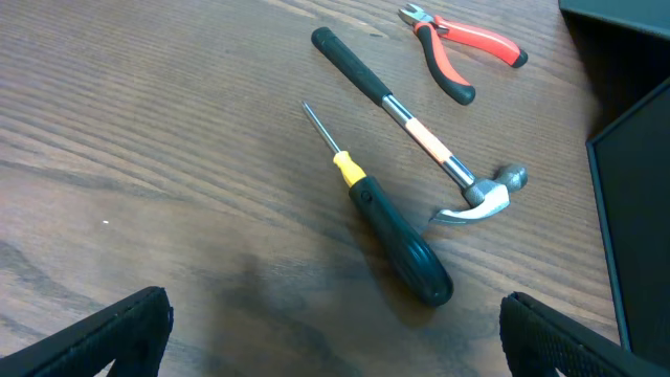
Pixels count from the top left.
Horizontally, is the red-handled pliers near (433, 27) to the left or right of the gripper in the frame?
Right.

which way to slide the yellow-handled screwdriver near (415, 262) so it lines up with the gripper, left or right in the photo?
Left.

To reach where the red-handled pliers near (433, 27) sits, must the yellow-handled screwdriver near (415, 262) move closer to the camera or farther from the camera?
Farther.

For moving the yellow-handled screwdriver near (415, 262) to the red-handled pliers near (433, 27), state the direction in the image: up or down.
Up.

